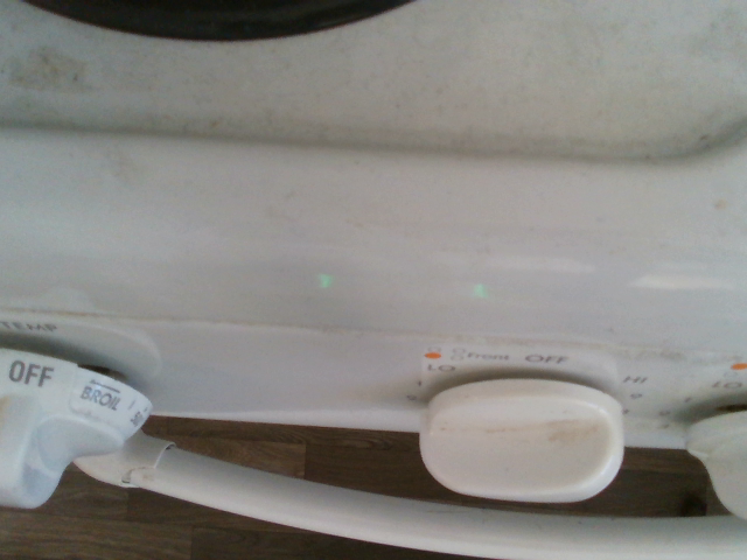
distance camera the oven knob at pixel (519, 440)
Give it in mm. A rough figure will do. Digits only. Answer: 176
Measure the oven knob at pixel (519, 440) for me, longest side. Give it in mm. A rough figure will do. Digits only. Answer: 50
